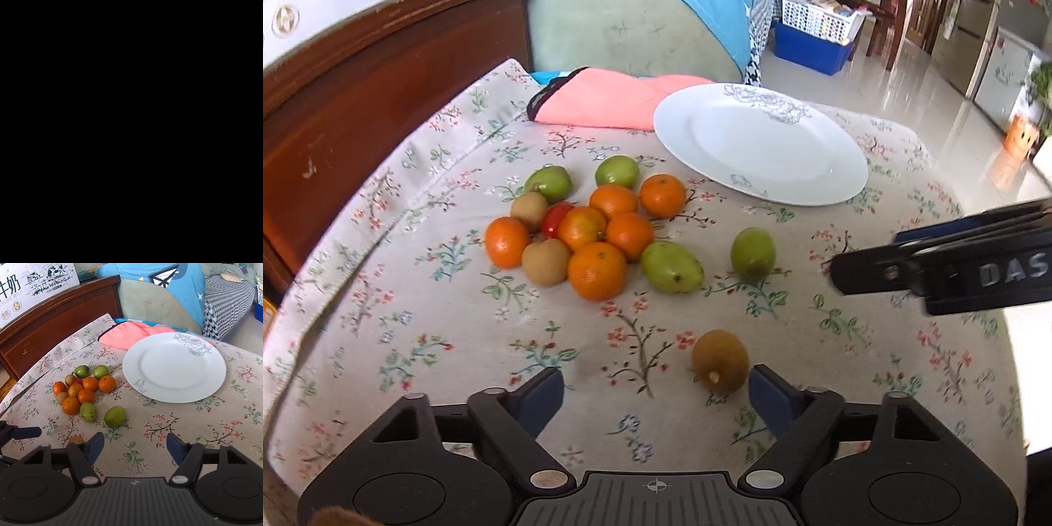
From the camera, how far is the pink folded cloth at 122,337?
37.9 cm, roughly.
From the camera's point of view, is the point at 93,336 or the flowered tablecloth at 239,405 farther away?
The point at 93,336 is more distant.
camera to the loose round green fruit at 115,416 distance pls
Roughly 22.1 cm.
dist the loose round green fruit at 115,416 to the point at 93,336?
Just about 33.3 cm.
